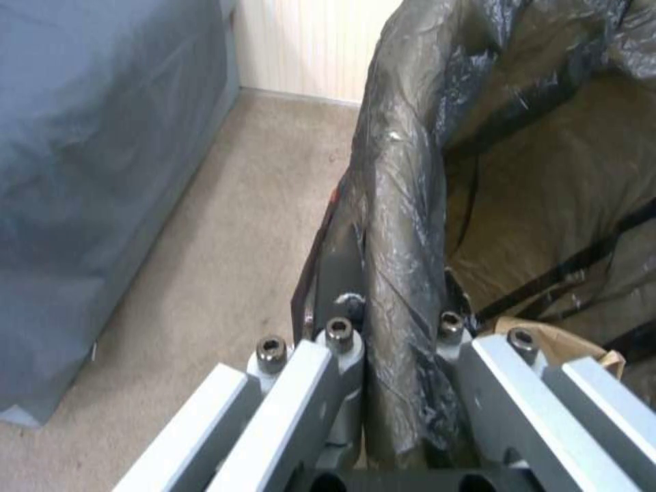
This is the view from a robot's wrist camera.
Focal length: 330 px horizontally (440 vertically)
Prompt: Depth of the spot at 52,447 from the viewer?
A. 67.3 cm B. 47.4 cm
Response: B. 47.4 cm

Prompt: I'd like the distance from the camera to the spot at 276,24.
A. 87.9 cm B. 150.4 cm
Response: A. 87.9 cm

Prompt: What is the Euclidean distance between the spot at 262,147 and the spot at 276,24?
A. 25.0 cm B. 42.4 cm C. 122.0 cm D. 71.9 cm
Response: A. 25.0 cm

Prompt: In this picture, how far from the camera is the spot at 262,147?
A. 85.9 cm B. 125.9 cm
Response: A. 85.9 cm

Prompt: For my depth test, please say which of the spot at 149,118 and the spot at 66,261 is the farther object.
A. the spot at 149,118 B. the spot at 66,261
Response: A. the spot at 149,118

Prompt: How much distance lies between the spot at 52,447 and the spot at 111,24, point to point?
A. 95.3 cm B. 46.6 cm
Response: B. 46.6 cm

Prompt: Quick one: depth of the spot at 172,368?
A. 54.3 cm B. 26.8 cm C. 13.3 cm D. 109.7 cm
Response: A. 54.3 cm

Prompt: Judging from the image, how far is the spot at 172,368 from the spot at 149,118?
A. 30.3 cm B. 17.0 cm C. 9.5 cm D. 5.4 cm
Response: A. 30.3 cm

